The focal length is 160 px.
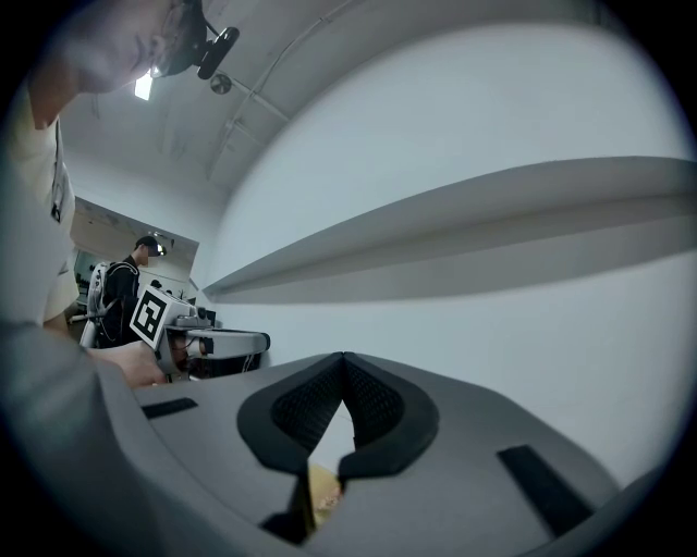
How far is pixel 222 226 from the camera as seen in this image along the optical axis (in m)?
1.803

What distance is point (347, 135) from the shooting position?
0.456 m

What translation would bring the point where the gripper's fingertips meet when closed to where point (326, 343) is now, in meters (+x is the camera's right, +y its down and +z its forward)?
(-0.065, 0.172, 0.414)

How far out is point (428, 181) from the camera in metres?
0.248

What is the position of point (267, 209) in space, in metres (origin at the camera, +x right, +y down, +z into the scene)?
(-0.387, -0.318, 0.714)

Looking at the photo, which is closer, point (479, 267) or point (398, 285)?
point (479, 267)

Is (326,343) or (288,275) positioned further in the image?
(288,275)

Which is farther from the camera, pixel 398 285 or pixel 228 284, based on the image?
pixel 228 284

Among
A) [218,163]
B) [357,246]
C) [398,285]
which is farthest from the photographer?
[218,163]

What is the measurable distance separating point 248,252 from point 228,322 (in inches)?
37.24

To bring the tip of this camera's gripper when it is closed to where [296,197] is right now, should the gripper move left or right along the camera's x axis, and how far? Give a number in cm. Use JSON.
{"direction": "left", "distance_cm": 17.5}

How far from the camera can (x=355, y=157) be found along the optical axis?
391 mm

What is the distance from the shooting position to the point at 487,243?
0.307m

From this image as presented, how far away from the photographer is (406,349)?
36.5 cm

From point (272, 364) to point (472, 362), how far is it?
0.781 meters

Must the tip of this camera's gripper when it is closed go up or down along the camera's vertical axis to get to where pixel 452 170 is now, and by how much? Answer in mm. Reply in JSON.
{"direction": "up", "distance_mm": 232}

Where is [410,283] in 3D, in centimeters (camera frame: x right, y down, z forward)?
(15.7, 2.0, 40.3)

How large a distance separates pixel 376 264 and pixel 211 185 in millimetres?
3572

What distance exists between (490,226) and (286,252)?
596mm

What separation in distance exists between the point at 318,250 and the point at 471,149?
1.528ft

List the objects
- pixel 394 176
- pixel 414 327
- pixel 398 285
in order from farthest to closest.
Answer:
1. pixel 398 285
2. pixel 414 327
3. pixel 394 176

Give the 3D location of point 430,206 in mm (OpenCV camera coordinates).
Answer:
(160, -135, 286)

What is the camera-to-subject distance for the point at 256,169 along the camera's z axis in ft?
4.550

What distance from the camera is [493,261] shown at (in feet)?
0.956

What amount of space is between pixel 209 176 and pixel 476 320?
372.7 centimetres

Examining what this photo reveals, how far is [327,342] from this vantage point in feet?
1.701

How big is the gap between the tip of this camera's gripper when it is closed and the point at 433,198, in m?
0.296
